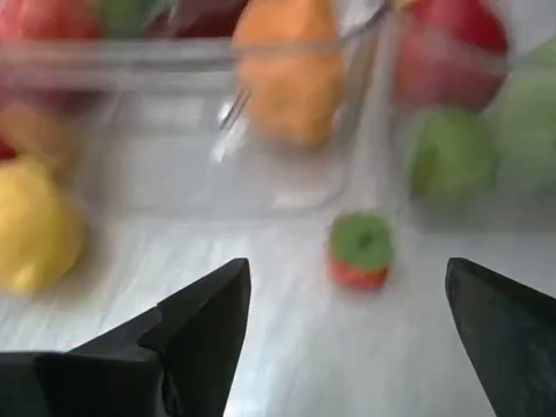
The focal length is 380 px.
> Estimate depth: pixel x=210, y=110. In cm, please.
24.9 centimetres
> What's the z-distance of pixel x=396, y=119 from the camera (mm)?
226 millimetres
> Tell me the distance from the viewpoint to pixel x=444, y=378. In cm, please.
15.1 centimetres
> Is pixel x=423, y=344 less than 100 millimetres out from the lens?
No
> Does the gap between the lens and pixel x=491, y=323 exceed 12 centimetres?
No
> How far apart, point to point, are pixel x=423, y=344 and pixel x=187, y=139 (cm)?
17.6 centimetres
